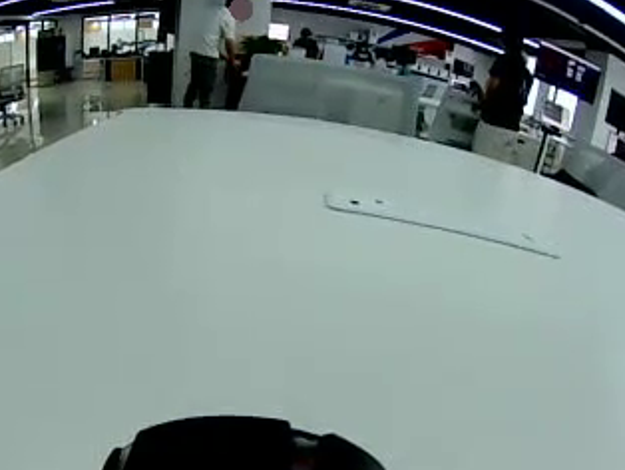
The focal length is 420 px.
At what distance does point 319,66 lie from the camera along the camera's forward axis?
1025mm

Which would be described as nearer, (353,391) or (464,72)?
(353,391)

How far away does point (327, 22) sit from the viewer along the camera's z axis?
227.56 inches

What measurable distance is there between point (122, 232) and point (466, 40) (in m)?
6.574

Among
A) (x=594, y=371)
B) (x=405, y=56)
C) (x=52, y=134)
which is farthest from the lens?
(x=405, y=56)

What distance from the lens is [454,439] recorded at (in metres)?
0.186

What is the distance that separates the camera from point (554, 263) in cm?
44.2

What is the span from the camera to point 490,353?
258 millimetres

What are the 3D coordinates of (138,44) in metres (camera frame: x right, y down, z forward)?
(-2.397, -2.922, 5.319)

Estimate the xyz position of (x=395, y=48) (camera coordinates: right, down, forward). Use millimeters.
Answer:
(1217, -2719, 5533)

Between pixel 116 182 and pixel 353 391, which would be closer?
pixel 353 391

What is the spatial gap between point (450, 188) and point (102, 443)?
586mm

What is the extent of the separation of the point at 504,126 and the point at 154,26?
496.4 centimetres

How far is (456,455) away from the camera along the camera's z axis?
17.6cm

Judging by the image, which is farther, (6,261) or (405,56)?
(405,56)

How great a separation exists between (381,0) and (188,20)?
9.331ft

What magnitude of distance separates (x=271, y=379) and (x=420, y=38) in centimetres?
656.0

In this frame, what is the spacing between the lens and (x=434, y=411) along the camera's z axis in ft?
0.663

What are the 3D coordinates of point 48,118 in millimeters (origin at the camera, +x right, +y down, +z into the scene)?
(-3002, -1547, 4106)

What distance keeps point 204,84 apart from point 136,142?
4.030 metres

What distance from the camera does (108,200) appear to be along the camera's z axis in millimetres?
395

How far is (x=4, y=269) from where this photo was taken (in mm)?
255

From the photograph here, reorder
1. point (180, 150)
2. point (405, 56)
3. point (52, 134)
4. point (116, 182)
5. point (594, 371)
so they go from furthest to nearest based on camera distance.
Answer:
point (405, 56) > point (52, 134) > point (180, 150) > point (116, 182) > point (594, 371)
